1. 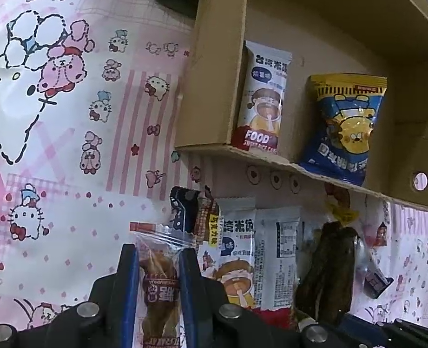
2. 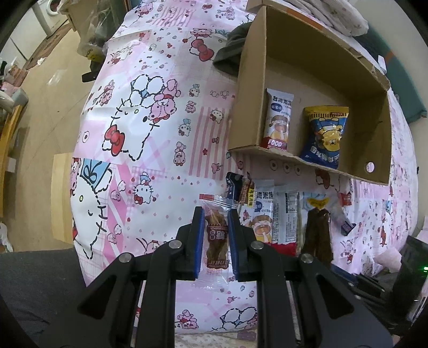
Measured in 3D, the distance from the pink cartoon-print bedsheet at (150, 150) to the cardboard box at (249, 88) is 13.5 centimetres.
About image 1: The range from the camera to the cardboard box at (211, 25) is 17.2 centimetres.
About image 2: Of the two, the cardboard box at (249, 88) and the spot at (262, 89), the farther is the cardboard box at (249, 88).
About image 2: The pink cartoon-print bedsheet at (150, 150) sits 19.2 centimetres from the camera.
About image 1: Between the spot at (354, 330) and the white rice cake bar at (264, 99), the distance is 20.6 centimetres.
